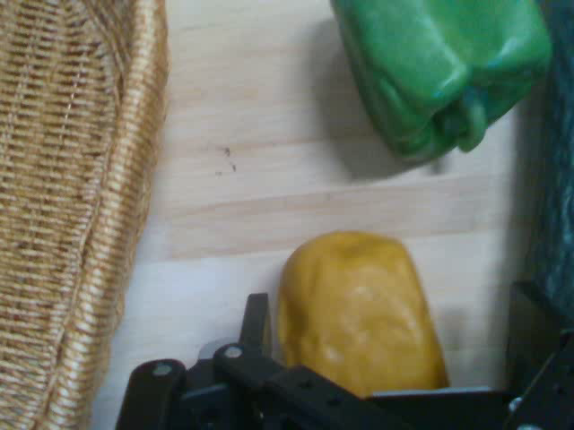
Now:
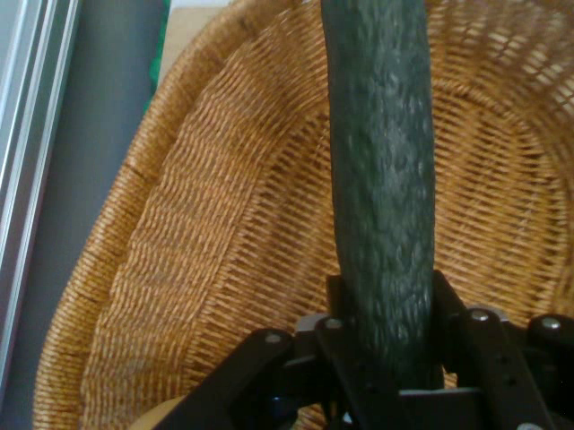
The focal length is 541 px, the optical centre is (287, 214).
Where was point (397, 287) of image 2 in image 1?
out of view
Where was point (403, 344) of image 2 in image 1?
out of view
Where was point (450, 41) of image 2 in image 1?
out of view
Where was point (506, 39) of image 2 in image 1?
out of view
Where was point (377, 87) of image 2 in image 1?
out of view
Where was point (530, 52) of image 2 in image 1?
out of view
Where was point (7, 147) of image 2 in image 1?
out of view
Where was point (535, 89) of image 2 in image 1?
out of view
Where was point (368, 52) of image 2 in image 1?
out of view
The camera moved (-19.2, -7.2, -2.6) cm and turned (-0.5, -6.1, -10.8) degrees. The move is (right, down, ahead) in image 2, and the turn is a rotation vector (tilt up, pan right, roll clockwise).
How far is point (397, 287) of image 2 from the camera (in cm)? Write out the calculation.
In image 1: out of view, so can't triangulate
Depth ≈ 14.9 cm
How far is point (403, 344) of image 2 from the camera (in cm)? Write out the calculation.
In image 1: out of view, so can't triangulate
Depth ≈ 15.0 cm
